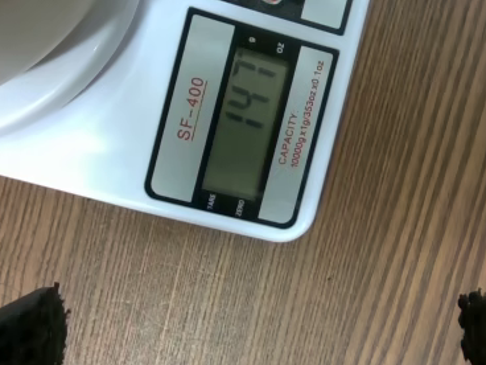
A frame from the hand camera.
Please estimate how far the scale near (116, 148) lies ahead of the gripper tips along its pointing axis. Around 2.6 in to go.
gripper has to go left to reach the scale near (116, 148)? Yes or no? yes
